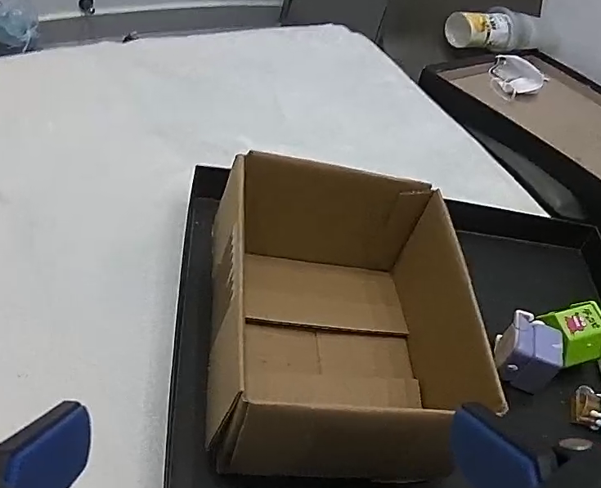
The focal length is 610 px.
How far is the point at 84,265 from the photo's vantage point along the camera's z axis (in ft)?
1.380

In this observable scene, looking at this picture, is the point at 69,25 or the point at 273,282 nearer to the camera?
the point at 273,282

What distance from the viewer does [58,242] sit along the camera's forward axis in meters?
0.431

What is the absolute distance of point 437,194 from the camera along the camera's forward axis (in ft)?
1.354

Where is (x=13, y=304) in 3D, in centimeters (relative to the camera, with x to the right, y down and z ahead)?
(-19.4, 4.0, 38.1)

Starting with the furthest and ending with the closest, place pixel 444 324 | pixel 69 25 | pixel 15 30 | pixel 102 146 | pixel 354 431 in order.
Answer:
pixel 69 25, pixel 15 30, pixel 102 146, pixel 444 324, pixel 354 431

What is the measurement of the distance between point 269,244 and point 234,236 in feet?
0.314

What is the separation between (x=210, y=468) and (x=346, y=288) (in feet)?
0.558

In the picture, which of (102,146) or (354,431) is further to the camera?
(102,146)

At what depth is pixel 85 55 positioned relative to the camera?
2.043 ft

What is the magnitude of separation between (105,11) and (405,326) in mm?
1375

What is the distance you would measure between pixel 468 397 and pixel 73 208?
0.326m

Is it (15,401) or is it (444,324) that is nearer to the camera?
(15,401)

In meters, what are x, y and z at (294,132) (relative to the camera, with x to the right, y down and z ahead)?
(-0.005, -0.111, 0.601)

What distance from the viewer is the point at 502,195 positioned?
604mm

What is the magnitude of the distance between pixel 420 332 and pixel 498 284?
133mm

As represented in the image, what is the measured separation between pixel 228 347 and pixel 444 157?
1.304 feet

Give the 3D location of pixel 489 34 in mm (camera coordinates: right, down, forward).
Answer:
(299, -331, 894)

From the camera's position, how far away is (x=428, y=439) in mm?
300

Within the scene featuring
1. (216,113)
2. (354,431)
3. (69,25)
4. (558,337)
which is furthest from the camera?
(69,25)

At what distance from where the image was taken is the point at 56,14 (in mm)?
1404

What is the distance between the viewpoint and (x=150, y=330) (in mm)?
393

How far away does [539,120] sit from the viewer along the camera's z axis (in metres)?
0.818
